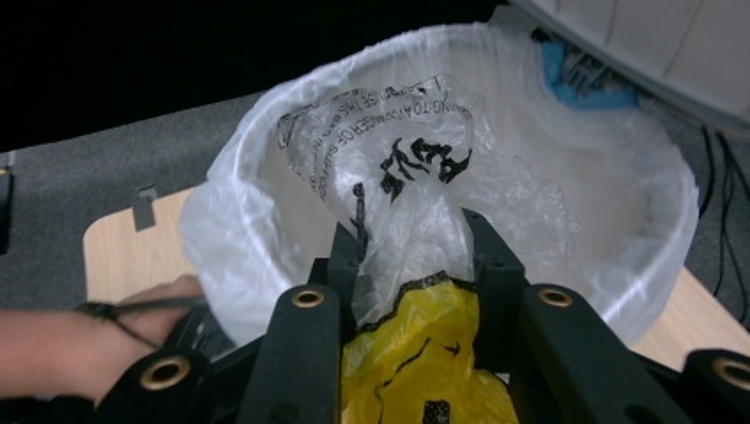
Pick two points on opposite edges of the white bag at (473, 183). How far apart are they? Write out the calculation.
True size ≈ 23.4 cm
Edges: (204, 183), (694, 183)
Size in the image = 694 - 204 = 490 px
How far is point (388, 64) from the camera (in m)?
0.244
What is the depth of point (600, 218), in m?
0.223
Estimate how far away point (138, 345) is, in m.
0.245
